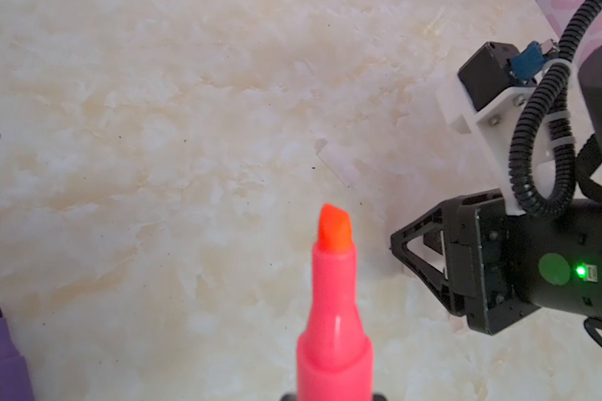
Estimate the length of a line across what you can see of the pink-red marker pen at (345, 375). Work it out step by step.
Physical size: about 1.3 cm
Edges: (297, 375), (372, 375)
Size in pixels = 372 - 297 = 75 px
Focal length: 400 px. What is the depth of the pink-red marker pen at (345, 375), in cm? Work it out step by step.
Depth = focal length * physical size / size in pixels = 400 * 1.3 / 75 = 6.9 cm
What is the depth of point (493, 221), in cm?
21.3
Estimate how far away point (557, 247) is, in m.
0.197
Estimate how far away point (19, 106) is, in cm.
24.5
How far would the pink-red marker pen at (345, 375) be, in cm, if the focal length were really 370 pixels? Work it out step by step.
Depth = focal length * physical size / size in pixels = 370 * 1.3 / 75 = 6.4 cm
